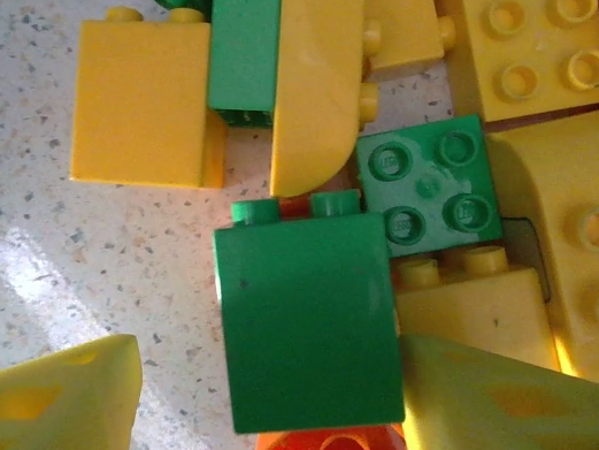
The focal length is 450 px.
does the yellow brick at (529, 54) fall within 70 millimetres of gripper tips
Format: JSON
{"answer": false}

